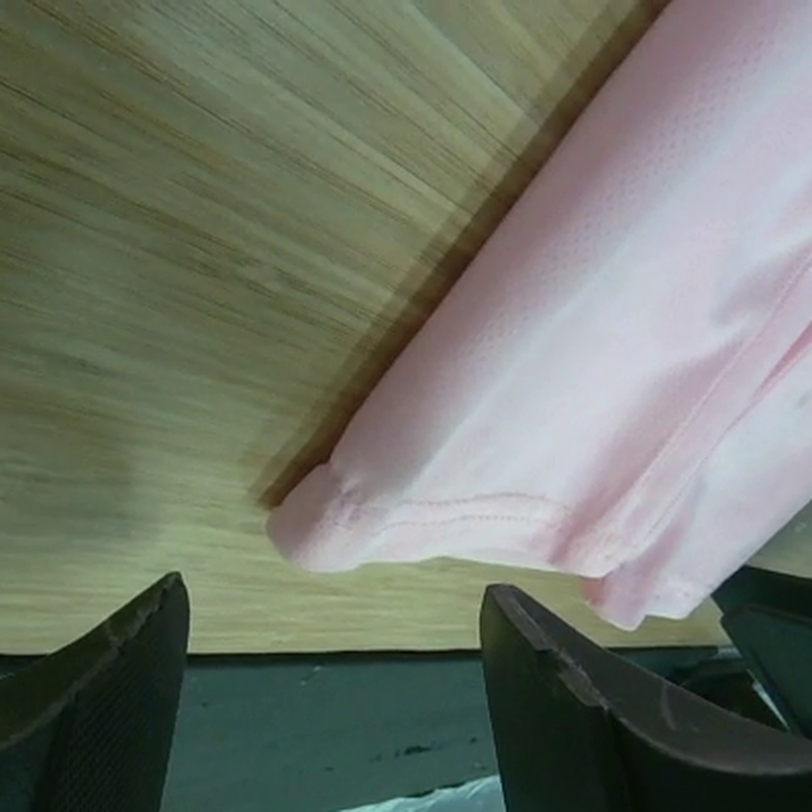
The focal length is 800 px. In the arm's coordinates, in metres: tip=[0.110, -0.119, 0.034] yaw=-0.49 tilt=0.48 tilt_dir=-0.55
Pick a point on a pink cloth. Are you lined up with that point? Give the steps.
Pink cloth: pixel (755, 254)
Going straight down, the gripper lands at: (302, 532)
Gap right in the image ~ 0.116 m
Gap up in the image ~ 0.022 m
Image right, in the arm's axes = (cos(yaw), sin(yaw)) = (cos(-0.49), sin(-0.49)) = (0.882, -0.471)
Image up, in the arm's axes = (-sin(yaw), cos(yaw)) = (0.471, 0.882)
Move = gap right * image right + gap up * image up = 0.116 * (0.882, -0.471) + 0.022 * (0.471, 0.882) = (0.113, -0.035) m
New position = tip + move = (0.110, -0.119) + (0.113, -0.035) = (0.223, -0.154) m
Distance to move = sqrt(0.113**2 + (-0.035)**2) = 0.118 m
Lined up (within 0.02 m)? 0.118 >= 0.02, so no
